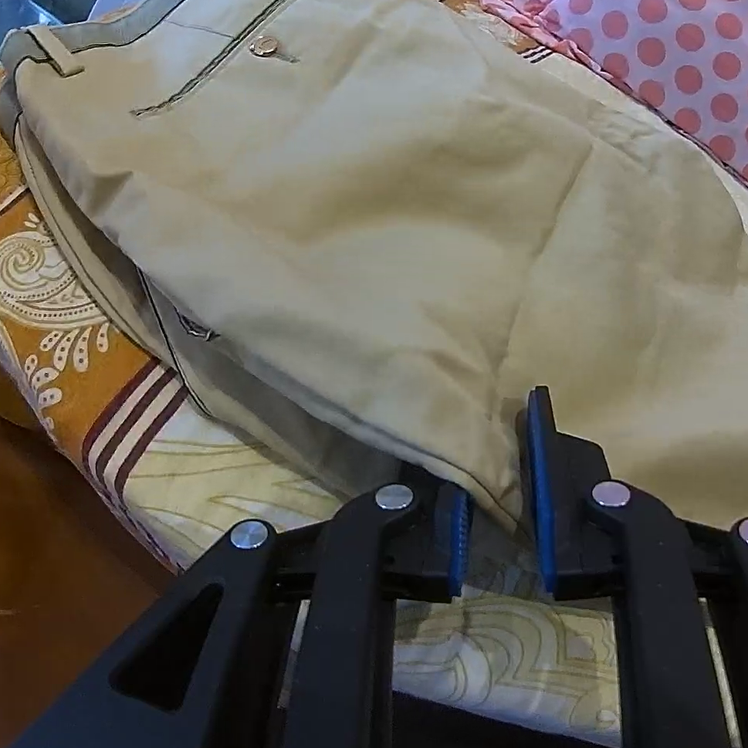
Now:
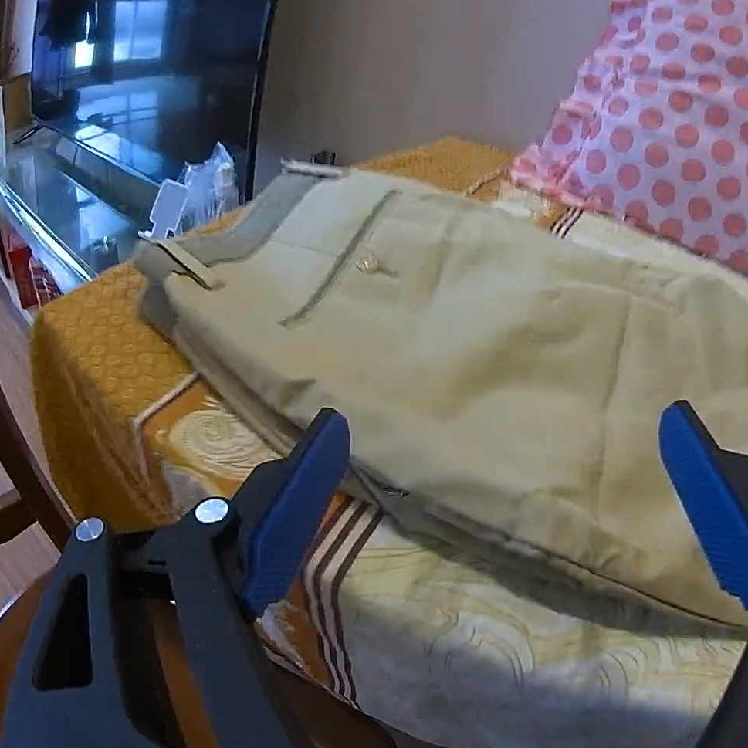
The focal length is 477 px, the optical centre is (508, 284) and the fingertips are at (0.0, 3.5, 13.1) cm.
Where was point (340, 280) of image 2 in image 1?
[224, 65]
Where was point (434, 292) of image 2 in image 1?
[337, 86]
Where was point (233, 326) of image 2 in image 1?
[67, 114]
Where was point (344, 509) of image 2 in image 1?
[143, 378]
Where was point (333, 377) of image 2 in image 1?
[165, 176]
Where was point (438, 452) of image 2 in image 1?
[277, 281]
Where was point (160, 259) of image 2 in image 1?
[21, 47]
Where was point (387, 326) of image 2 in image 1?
[262, 121]
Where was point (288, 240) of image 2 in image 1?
[180, 20]
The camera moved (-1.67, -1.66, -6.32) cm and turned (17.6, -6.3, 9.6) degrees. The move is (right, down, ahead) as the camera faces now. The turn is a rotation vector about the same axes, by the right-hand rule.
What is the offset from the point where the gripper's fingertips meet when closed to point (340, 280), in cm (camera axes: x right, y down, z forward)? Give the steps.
In image 1: (224, 65)
Lens distortion: too large to triangulate
Estimated depth ~ 24.7 cm
Right of the camera ~ -9.1 cm
Down from the camera ~ -0.2 cm
From the fingertips = (right, down, depth) - fingertips = (-9.1, -0.2, 24.7) - (0.0, 3.5, 13.1) = (-9.1, -3.7, 11.6) cm
Would closing now pinch that exact spot? no
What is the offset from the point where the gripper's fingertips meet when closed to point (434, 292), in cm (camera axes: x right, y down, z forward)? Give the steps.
In image 1: (337, 86)
Lens distortion: too large to triangulate
Estimated depth ~ 25.5 cm
Right of the camera = (x - centre x) * depth / focal length = (434 - 508) * 25.5 / 477 = -4.0 cm
Down from the camera = (y - centre y) * depth / focal length = (292 - 284) * 25.5 / 477 = 0.4 cm
From the fingertips = (right, down, depth) - fingertips = (-4.0, 0.4, 25.5) - (0.0, 3.5, 13.1) = (-4.0, -3.1, 12.4) cm
Would closing now pinch that exact spot? no
